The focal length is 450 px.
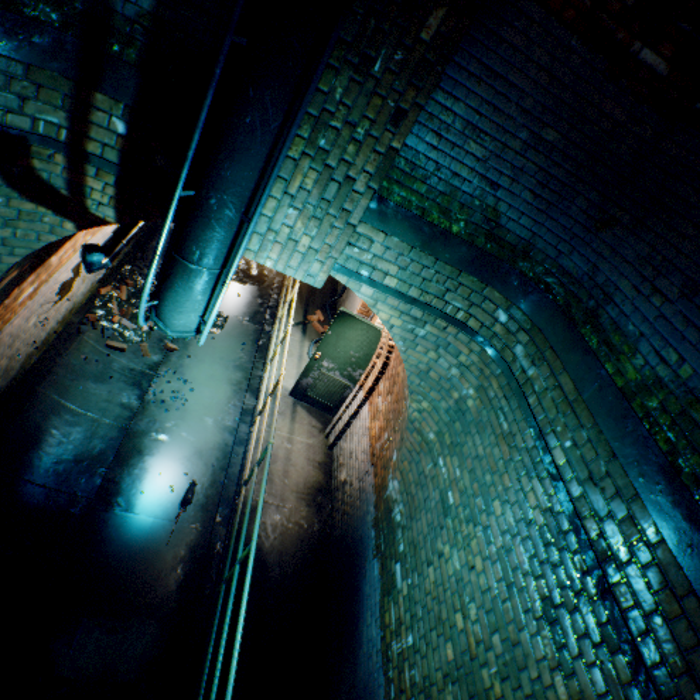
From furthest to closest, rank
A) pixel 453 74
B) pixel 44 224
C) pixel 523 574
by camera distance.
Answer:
pixel 44 224 → pixel 523 574 → pixel 453 74

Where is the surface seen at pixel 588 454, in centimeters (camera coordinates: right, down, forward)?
(168, 73, 312)

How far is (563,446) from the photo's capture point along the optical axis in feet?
11.0

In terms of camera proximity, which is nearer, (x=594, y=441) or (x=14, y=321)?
(x=594, y=441)

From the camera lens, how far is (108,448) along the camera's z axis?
7159 millimetres

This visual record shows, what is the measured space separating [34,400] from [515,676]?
22.3 ft

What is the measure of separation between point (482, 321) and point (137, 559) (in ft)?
18.0

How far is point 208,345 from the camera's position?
9739 mm

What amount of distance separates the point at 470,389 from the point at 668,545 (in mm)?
2259

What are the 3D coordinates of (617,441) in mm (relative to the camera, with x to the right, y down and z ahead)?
(1773, 603, 2921)

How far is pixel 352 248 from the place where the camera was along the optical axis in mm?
3932

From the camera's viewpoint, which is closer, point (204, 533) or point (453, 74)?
point (453, 74)

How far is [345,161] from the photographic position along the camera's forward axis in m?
3.33

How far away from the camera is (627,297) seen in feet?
10.6

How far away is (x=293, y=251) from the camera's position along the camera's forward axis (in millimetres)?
3820

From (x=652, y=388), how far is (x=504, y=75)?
7.84 feet

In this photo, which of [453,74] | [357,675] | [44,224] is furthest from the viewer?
[357,675]

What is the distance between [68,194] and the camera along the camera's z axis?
143 inches

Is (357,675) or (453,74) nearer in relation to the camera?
(453,74)

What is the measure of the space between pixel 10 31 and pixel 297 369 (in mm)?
6670

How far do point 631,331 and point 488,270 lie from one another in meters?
1.33

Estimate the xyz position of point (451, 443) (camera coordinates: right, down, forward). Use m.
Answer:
(1.06, 0.94, 4.68)

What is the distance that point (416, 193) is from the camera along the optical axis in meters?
3.60
